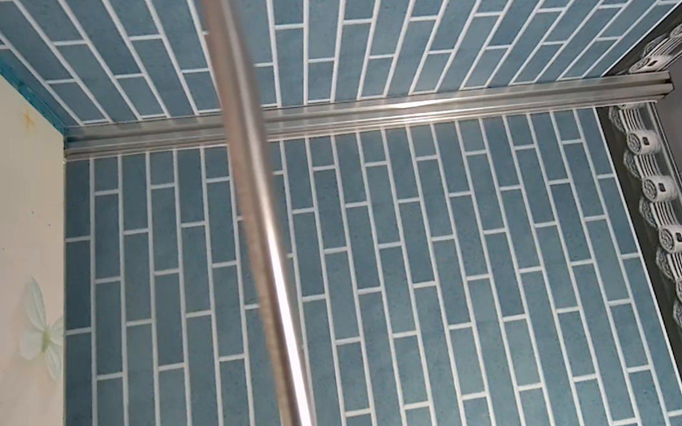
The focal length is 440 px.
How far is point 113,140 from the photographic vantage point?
25.98 inches

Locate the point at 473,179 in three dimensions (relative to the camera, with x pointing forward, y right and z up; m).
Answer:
(0.701, 0.208, 0.044)

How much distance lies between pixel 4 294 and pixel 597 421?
29.28 inches

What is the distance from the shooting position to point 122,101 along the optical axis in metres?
0.620

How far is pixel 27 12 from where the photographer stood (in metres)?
0.465

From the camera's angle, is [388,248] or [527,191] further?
[527,191]

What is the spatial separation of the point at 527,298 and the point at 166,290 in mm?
527

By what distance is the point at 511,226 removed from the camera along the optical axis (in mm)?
680

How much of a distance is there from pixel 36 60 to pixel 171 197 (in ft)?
0.735

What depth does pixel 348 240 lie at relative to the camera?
0.658 meters

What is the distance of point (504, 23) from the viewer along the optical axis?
58.8cm

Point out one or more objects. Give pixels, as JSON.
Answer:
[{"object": "screwdriver", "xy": [257, 231]}]

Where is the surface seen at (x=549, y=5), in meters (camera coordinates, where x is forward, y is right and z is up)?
(0.569, 0.258, 0.236)

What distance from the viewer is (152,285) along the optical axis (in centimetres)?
62.3

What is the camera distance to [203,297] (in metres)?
0.622

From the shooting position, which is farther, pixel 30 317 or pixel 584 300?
pixel 584 300

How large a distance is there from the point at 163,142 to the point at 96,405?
0.358 m

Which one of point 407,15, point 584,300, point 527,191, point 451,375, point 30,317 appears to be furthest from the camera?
point 527,191
